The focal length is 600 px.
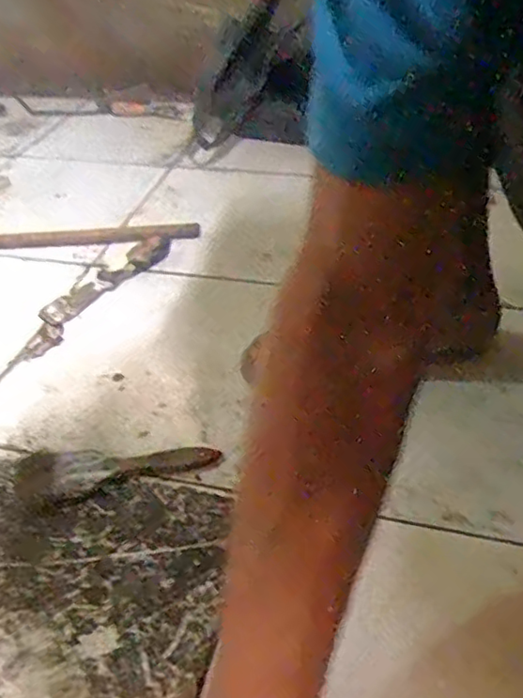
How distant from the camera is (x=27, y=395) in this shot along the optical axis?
612mm

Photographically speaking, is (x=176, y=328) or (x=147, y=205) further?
(x=147, y=205)

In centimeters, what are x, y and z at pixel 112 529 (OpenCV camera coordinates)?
(-12.2, 14.6, 49.5)

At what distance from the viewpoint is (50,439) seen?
568 millimetres

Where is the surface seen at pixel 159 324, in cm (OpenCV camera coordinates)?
(-12.0, -2.9, 70.0)

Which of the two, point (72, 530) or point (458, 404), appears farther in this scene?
point (458, 404)

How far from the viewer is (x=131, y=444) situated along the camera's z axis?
563 millimetres

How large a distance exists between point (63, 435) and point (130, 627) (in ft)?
0.661

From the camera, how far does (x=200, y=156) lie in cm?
101.6

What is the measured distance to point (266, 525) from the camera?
48.9 cm

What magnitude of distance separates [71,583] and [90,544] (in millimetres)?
33

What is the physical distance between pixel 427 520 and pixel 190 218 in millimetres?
546

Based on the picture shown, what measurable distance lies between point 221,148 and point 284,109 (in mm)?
133

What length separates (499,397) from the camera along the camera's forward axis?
58.4 centimetres

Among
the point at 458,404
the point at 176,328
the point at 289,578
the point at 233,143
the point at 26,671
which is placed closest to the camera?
the point at 26,671

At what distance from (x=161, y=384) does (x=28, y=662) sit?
10.72 inches

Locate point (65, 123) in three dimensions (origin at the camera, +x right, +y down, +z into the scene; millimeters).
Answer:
(-403, -463, 1211)

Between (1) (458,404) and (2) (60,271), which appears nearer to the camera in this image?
(1) (458,404)

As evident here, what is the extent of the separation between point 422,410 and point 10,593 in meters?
0.382

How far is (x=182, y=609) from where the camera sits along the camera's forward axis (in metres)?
0.446

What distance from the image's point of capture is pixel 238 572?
1.516 feet

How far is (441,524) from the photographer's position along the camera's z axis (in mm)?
492

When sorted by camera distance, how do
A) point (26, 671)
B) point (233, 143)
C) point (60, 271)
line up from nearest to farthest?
point (26, 671) < point (60, 271) < point (233, 143)
